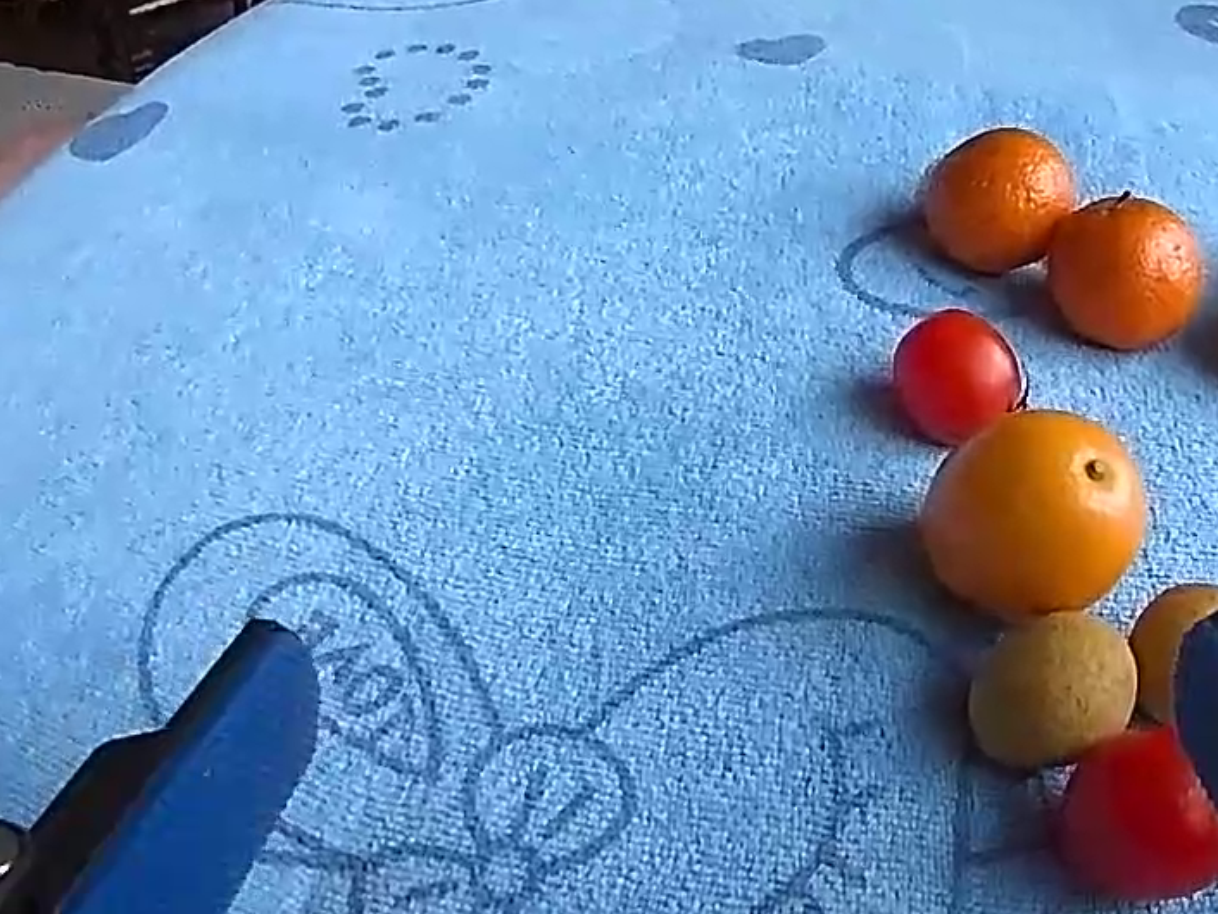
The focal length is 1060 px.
Operator: If the image is revealed gradually from the bottom up, which of the cherry tomato at (1141,828) or the big orange at (1034,509) appears first?
Robot: the cherry tomato
Operator: Where, left or right, would the cherry tomato at (1141,828) be in a top-bottom flipped copy of the picture?
Robot: right
Operator: Which side of the big orange at (1034,509) do I nudge, right or left, so it ends up closer to the middle of the image?
Robot: right
